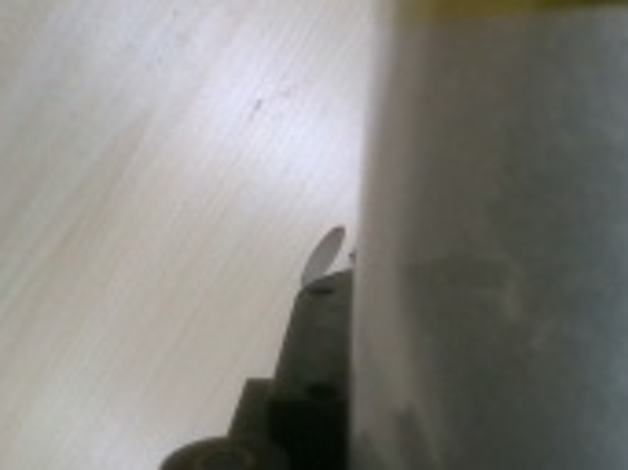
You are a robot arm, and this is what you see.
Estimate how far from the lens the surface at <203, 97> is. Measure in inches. It's 11.0 inches away.
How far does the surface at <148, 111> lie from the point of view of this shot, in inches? I'd say 10.4 inches.
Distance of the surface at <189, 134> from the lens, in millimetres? It's 282 millimetres away.
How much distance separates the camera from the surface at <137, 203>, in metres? About 0.281 metres from the camera.
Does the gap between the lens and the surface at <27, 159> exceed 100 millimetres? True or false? true
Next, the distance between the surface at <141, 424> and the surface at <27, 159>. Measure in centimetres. Close to 15.0 centimetres.
